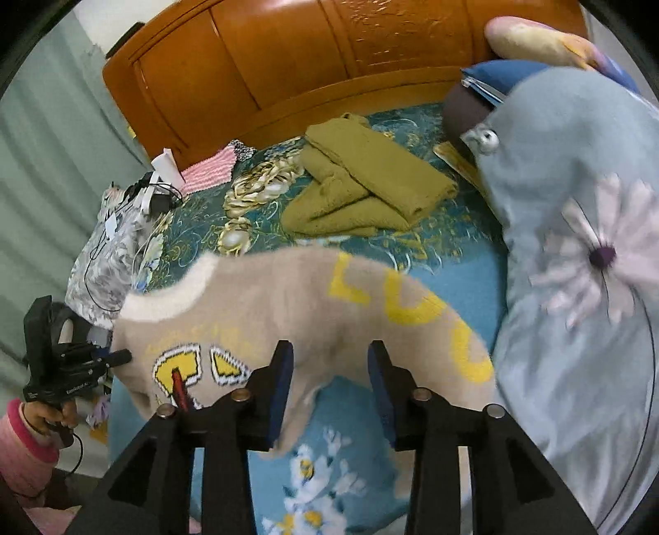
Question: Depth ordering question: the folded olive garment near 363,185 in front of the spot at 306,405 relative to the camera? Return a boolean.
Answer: false

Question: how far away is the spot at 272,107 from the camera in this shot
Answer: roughly 56.0 cm

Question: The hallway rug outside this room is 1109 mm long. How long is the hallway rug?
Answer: 1109 mm

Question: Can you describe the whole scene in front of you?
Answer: You are looking down at a bed with a patterned blue-green cover, with a beige sweater bearing yellow designs laid out in front of your gripper and a folded olive garment beyond it. A large grey-blue piece of bedding with a pale flower on it fills the right side, and cushions lie near the headboard. At the left, a person in pink holds a black handheld device near a grey-green curtain.

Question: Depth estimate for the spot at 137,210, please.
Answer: roughly 60.4 cm

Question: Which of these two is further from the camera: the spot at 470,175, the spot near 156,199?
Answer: the spot near 156,199

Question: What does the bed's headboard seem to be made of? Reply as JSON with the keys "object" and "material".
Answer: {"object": "headboard", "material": "wood"}

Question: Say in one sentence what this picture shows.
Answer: A black gripper is held over a bed where a fuzzy beige sweater is spread out near a folded olive garment, with someone in pink holding another black device at the left.

